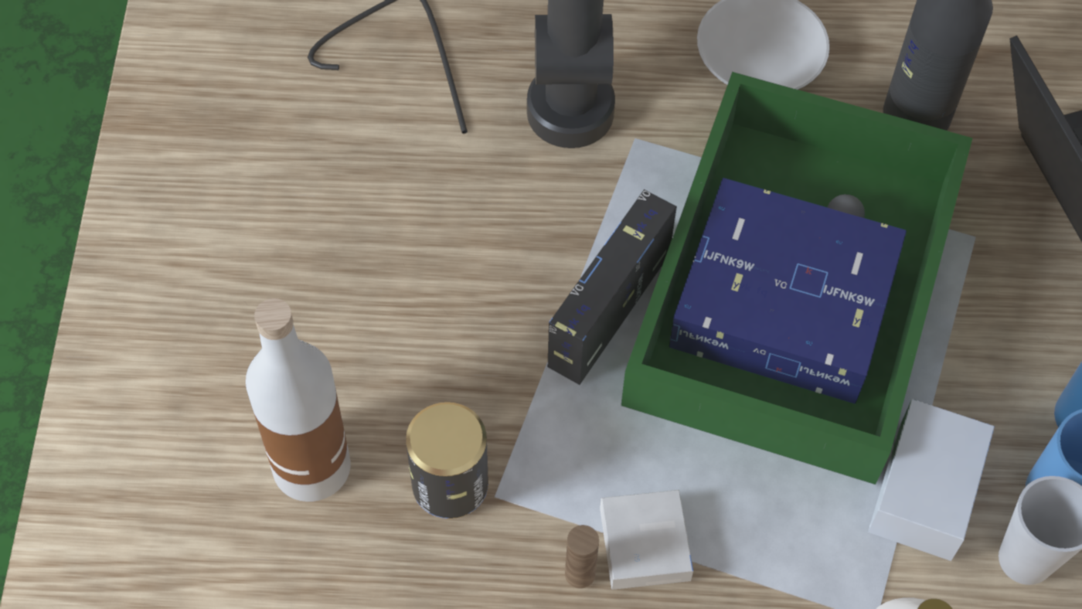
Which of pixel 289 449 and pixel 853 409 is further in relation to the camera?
pixel 853 409

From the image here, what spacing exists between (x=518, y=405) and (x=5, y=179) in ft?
4.46

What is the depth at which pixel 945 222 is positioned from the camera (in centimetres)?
170.4

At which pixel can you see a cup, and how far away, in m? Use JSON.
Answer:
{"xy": [1049, 523], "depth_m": 1.585}

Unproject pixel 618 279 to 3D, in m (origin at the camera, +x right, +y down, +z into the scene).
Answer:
(0.076, -0.024, 1.643)

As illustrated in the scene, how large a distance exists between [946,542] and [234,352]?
722 mm

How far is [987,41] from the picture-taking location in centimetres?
191.7

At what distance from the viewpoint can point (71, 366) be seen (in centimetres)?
169.7

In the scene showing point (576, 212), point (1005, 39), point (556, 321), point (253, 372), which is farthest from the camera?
point (1005, 39)

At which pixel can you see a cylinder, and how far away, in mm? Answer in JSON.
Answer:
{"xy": [581, 556], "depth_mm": 1515}

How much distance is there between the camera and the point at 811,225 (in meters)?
1.72

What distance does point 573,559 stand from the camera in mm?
1531

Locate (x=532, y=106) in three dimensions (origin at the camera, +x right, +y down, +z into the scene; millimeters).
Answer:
(-9, -214, 1821)

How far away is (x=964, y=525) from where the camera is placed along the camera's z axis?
1563mm

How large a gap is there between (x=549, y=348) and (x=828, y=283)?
28.6 centimetres

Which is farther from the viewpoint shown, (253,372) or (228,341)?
(228,341)

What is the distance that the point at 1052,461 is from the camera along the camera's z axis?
1.56 metres

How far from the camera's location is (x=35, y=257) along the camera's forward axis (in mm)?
2639

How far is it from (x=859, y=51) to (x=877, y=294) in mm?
363
